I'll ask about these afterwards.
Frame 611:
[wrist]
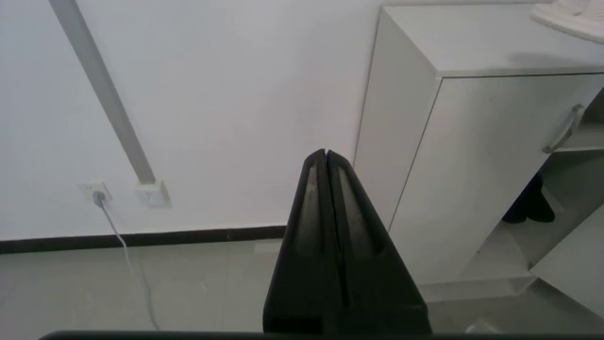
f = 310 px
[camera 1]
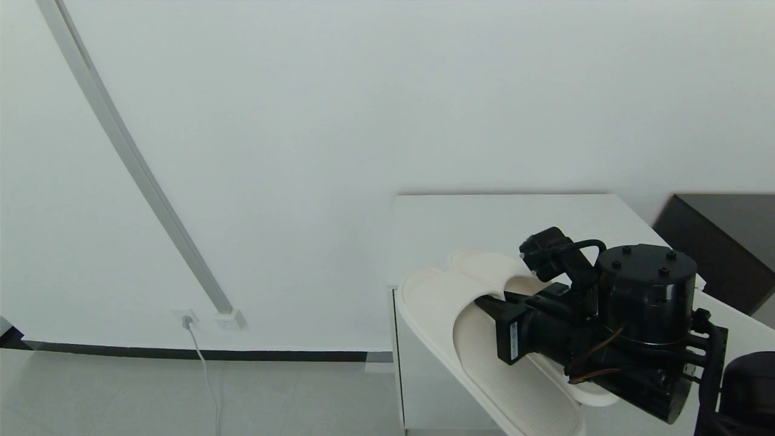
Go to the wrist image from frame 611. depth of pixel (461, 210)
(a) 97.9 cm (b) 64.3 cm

(b)

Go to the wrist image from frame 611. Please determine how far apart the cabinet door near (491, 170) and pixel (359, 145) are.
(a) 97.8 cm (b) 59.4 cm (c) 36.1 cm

(c)

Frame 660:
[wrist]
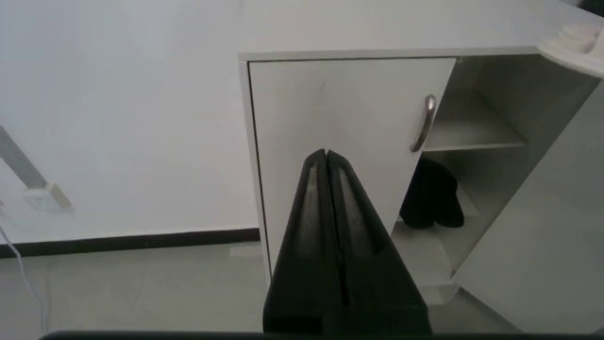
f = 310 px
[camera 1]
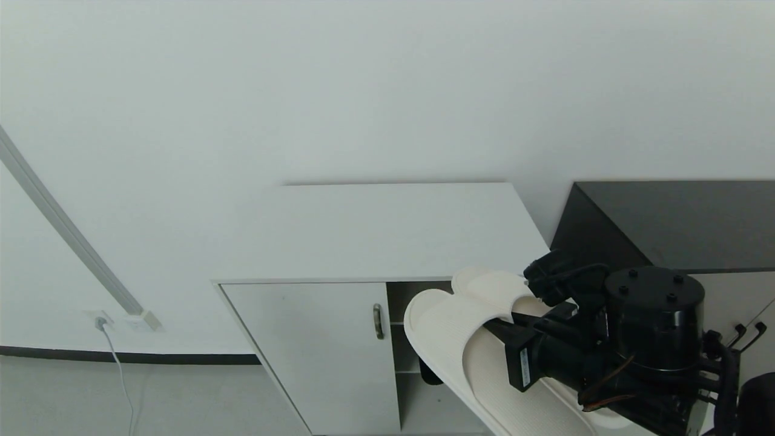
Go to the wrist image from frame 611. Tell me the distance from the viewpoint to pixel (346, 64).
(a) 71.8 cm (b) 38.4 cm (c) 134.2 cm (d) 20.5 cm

(a)

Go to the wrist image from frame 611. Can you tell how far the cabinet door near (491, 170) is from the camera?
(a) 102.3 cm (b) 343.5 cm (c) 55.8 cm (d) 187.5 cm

(c)

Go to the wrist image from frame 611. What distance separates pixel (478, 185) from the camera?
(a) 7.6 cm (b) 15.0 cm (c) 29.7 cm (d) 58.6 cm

(d)

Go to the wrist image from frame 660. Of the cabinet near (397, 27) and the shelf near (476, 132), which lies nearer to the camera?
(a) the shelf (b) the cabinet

(b)

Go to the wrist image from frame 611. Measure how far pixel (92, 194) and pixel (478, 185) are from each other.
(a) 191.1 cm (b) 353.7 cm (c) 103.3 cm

(c)

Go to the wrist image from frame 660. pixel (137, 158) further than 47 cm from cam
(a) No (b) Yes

(b)

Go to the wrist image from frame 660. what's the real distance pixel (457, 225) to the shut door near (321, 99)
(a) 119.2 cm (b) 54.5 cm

(b)

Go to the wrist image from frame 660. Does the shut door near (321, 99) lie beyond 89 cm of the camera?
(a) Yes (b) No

(b)

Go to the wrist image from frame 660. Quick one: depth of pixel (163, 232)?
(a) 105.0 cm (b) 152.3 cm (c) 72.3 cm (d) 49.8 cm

(a)

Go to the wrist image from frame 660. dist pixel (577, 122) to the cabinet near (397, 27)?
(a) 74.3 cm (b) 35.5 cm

(b)

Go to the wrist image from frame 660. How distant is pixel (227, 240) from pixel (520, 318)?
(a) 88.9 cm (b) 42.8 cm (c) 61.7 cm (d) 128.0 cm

(a)

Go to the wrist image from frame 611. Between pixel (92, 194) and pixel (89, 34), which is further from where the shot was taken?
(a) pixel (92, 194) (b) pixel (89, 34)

(a)

